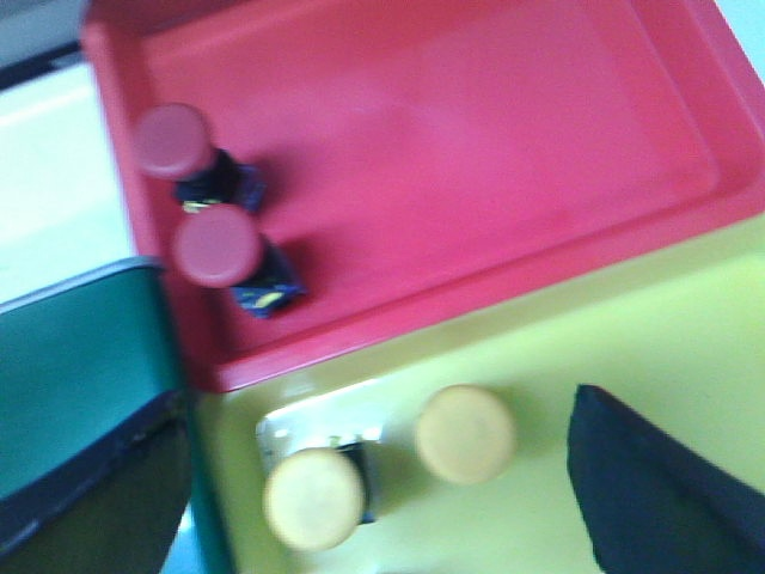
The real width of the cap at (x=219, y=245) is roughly 3.8 cm.
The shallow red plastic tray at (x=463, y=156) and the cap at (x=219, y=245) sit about 15.3 cm from each other.
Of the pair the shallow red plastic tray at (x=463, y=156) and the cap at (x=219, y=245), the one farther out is the shallow red plastic tray.
